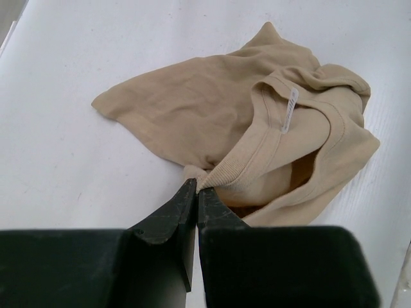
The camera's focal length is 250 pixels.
is point x=163, y=96 further away than 500 mm from cam
(A) Yes
(B) No
Answer: B
Point x=82, y=152: less than 600 mm from camera?
(A) No
(B) Yes
Answer: B
From this vantage point, how far off is point x=370, y=254?
(A) 291 mm
(B) 109 mm
(C) 67 mm
(D) 178 mm
Answer: A
how far away is point x=223, y=86 from the camera in this shot
(A) 551 mm
(B) 205 mm
(C) 125 mm
(D) 336 mm
Answer: D
